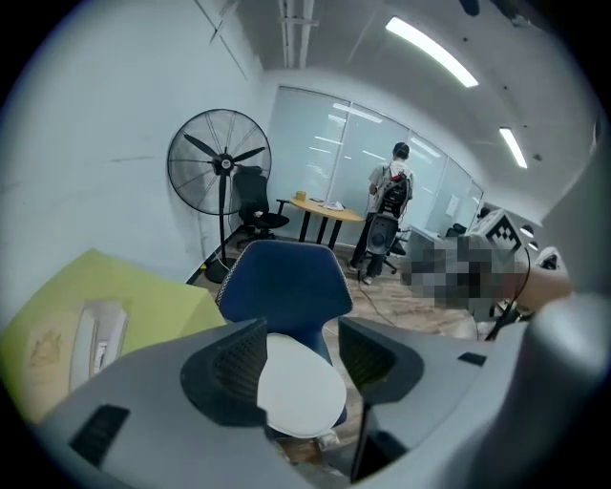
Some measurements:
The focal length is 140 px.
Operator: distance from camera to the point at x=357, y=308?
Robot: The estimated depth of the point at x=357, y=308 from the camera is 1.34 m.
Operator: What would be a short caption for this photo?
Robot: Gripper's view of an office room
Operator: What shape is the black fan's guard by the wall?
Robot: Round
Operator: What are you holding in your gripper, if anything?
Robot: Nothing visible
